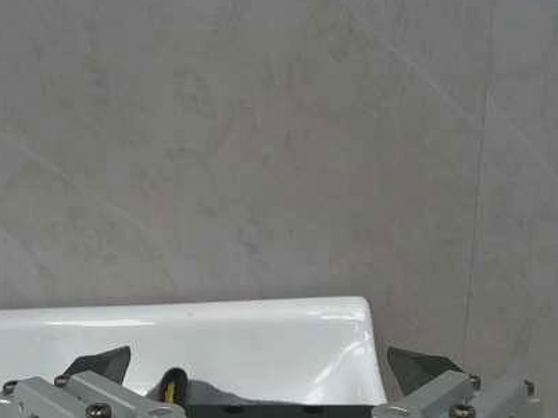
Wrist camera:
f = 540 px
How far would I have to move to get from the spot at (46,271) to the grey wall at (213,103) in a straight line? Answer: 17.5 cm
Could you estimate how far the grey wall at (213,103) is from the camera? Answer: 35.6 cm
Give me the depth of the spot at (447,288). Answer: 40.5 cm
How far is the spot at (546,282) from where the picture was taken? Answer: 40.7 cm
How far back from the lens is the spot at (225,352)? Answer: 37.1 cm
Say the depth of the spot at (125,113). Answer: 35.5 cm
